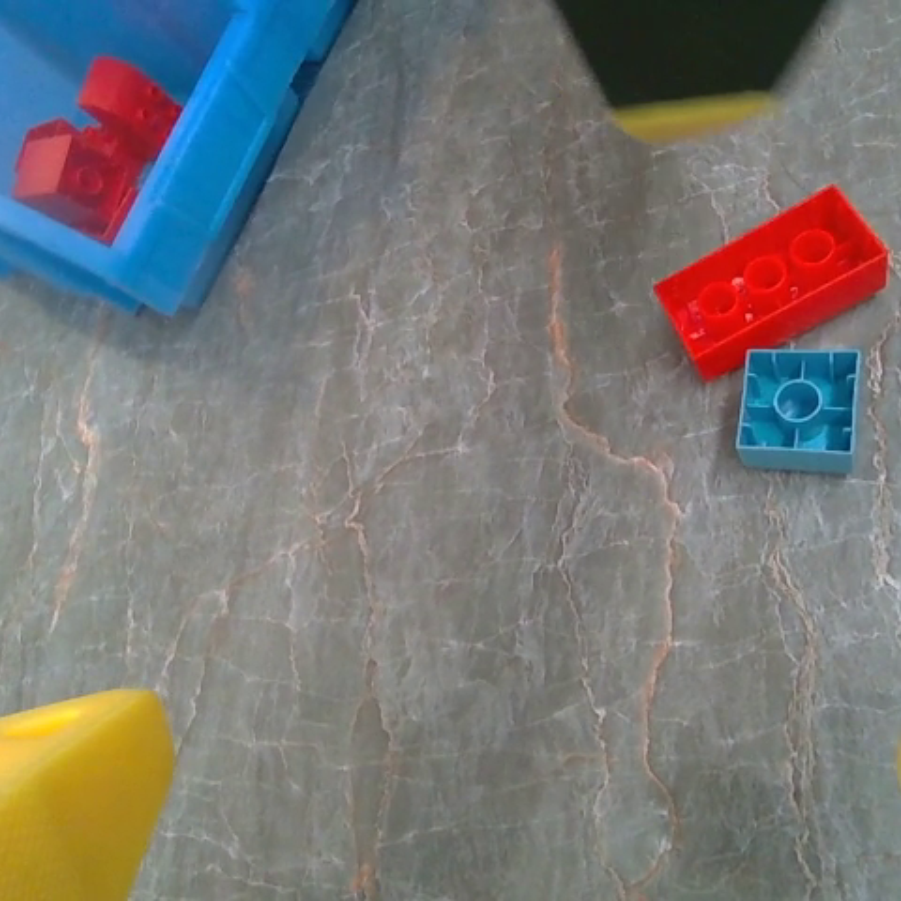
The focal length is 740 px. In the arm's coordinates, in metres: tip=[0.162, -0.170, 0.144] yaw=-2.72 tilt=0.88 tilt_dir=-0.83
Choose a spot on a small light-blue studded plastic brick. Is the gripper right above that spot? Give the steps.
Small light-blue studded plastic brick: pixel (798, 417)
Going straight down, the gripper lands at: (715, 730)
Error right in the image ≈ 0.035 m
Error up in the image ≈ 0.088 m
Image right, in the arm's axes = (cos(yaw), sin(yaw)) = (cos(-2.72), sin(-2.72)) = (-0.912, -0.409)
Image up, in the arm's axes = (-sin(yaw), cos(yaw)) = (0.409, -0.912)
Move = error right · image right + error up · image up = 0.035 · (-0.912, -0.409) + 0.088 · (0.409, -0.912) = (0.004, -0.095) m
New position = tip + move = (0.162, -0.170) + (0.004, -0.095) = (0.166, -0.265) m
Distance to move = √(0.004² + (-0.095)²) = 0.095 m
Lined up (within 0.02 m)? 0.095 ≥ 0.02, so no
